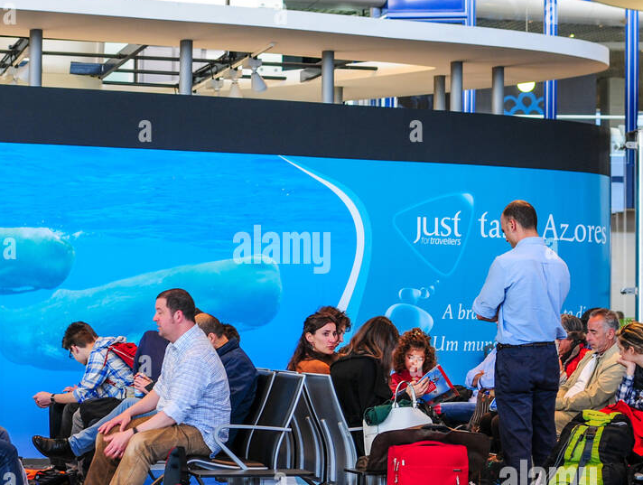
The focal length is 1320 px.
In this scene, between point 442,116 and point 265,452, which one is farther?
point 442,116

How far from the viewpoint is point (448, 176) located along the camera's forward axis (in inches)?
429

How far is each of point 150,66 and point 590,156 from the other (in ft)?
27.8

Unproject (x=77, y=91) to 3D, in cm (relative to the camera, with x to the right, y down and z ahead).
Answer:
(-183, -113, 987)

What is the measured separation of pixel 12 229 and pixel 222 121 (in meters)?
1.82

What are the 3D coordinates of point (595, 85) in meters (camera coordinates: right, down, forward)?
(3.85, -2.21, 18.75)

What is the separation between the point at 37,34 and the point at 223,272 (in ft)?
7.61

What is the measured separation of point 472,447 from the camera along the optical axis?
288 inches

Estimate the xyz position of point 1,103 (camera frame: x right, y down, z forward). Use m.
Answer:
(-2.35, -1.02, 9.67)

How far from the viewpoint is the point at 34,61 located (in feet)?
33.0

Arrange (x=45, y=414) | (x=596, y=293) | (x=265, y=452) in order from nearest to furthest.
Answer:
1. (x=265, y=452)
2. (x=45, y=414)
3. (x=596, y=293)

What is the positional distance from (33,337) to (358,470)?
3818mm

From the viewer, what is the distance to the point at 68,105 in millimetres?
9836

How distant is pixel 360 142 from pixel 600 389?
4110mm

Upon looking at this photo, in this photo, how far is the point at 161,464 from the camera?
680cm

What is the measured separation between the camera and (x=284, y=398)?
23.1 feet

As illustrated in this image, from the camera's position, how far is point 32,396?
9.76 metres

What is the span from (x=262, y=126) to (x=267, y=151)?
195mm

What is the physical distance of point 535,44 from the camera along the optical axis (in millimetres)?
11160

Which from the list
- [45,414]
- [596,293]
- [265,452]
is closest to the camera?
[265,452]

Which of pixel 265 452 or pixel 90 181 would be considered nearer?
pixel 265 452

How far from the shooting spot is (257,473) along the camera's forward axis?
6556 millimetres

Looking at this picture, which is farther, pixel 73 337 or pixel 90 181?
pixel 90 181
